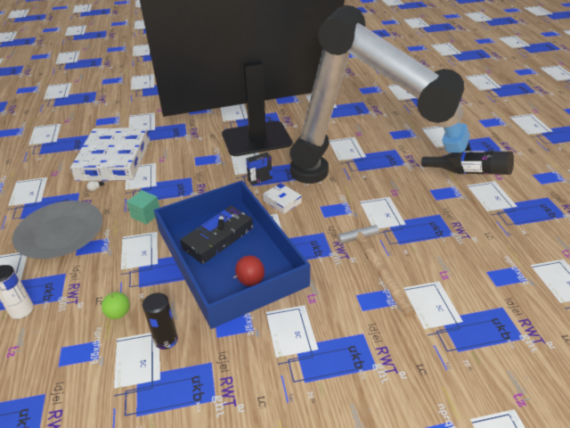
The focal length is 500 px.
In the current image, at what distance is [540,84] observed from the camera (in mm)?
1994

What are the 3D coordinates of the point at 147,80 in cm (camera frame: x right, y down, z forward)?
(-57.3, -55.5, 208.7)

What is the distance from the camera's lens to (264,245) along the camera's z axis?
52.19 inches

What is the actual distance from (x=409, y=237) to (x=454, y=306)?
0.241 metres

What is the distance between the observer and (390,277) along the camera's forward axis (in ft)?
3.943

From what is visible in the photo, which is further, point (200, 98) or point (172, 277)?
point (200, 98)

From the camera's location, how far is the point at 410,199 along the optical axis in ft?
4.805

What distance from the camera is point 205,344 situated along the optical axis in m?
1.099

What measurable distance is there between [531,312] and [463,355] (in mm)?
215

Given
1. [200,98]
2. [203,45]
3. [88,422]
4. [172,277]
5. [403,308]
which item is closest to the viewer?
[88,422]

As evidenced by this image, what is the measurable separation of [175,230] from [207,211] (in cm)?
10.4

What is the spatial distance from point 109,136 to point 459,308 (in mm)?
1201

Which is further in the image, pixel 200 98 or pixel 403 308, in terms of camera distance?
pixel 200 98

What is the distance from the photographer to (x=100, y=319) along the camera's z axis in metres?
1.156

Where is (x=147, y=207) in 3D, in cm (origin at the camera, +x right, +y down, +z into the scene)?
(-37.9, -1.8, 138.1)

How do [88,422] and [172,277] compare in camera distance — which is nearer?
[88,422]

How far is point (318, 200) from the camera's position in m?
1.470

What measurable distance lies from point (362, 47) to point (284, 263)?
1.840ft

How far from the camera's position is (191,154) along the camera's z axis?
1.663 m

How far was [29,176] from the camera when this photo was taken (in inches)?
62.42

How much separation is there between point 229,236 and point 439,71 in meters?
0.657

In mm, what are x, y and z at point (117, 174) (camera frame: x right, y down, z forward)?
(-518, -122, 1547)

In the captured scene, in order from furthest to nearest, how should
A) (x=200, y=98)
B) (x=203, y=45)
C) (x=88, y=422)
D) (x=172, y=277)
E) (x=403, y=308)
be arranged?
(x=200, y=98), (x=203, y=45), (x=172, y=277), (x=403, y=308), (x=88, y=422)
